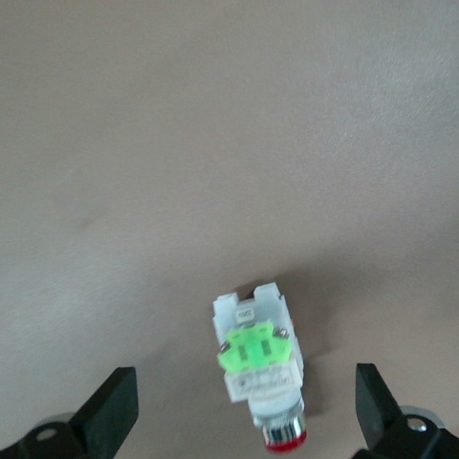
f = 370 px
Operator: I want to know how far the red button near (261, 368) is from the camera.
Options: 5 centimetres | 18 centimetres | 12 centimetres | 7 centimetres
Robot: 18 centimetres
